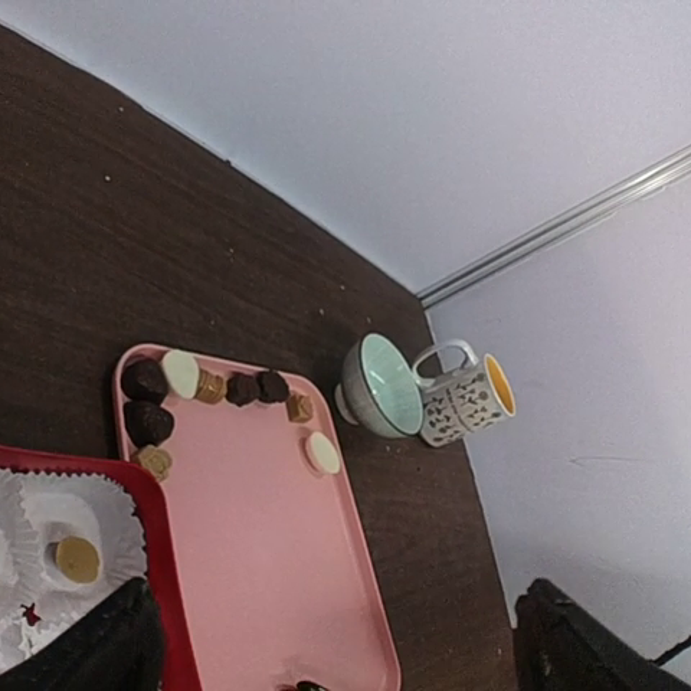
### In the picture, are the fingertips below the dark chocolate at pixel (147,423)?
Yes.

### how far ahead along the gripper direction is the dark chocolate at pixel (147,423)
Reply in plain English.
About 7 in.

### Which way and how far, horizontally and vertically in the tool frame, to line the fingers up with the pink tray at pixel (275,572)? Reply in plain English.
You'd move 2 in left and 7 in down.

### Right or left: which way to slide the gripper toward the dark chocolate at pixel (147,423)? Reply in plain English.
Pretty sure it's left.

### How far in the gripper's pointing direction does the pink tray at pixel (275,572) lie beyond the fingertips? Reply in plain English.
7 in from the fingertips.

